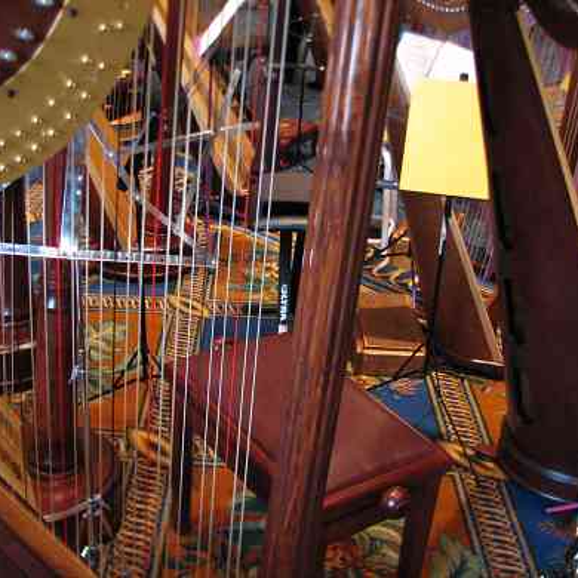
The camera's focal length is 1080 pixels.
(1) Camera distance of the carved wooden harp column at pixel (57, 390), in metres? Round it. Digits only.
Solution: 2.2
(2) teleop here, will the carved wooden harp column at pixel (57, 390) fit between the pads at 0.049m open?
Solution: nope
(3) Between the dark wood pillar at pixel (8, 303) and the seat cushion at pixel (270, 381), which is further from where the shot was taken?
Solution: dark wood pillar
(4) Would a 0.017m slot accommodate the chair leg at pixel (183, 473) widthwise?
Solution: nope
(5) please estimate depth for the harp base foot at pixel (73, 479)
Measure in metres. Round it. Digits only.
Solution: 2.3
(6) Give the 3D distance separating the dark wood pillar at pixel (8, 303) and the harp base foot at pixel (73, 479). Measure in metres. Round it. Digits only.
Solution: 0.7
